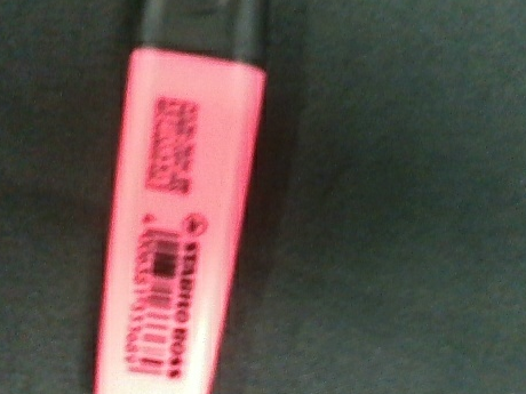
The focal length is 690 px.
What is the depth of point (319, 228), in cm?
15.1
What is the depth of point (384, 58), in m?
0.15
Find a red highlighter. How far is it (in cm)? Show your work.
Location: (196, 79)
Endpoints: (117, 168), (247, 184)
Size in the image = sqrt((247 - 117)^2 + (184 - 168)^2) = 131 px
Physical size ≈ 2.6 cm
Distance = focal length * physical size / size in the image = 690 * 2.6 / 131 = 13.7 cm
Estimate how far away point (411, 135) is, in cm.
15.0
